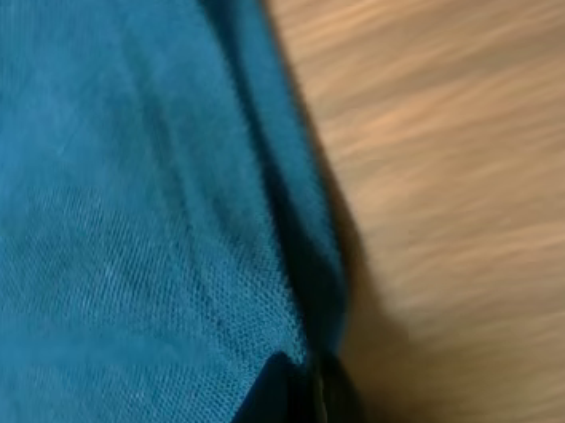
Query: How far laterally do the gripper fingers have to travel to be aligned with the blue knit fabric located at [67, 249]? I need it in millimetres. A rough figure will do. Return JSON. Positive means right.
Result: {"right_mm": -54}
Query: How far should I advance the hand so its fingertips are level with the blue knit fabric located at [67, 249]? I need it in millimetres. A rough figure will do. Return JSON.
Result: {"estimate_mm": 30}
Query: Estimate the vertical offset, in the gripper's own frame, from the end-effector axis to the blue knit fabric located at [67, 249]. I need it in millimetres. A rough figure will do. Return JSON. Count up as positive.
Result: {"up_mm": 9}
